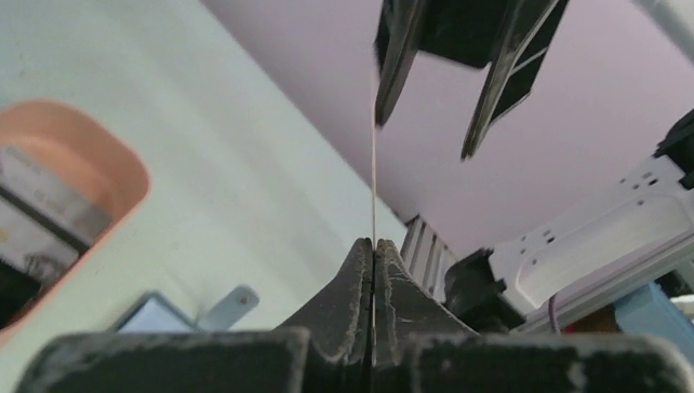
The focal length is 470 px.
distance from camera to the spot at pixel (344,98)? Approx. 774 mm
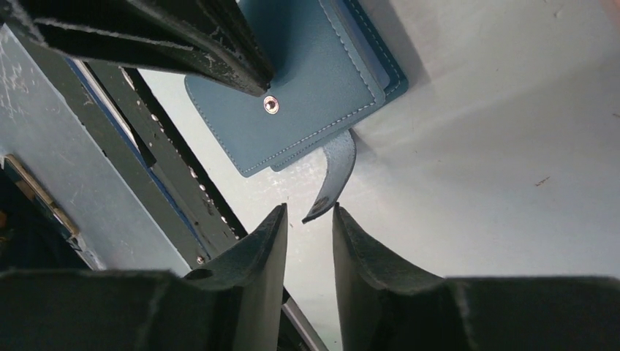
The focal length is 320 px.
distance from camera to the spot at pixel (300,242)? Approx. 236 mm
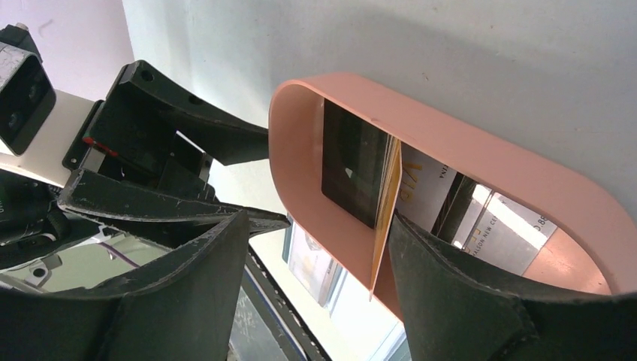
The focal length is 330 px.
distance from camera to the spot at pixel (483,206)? Approx. 150 mm
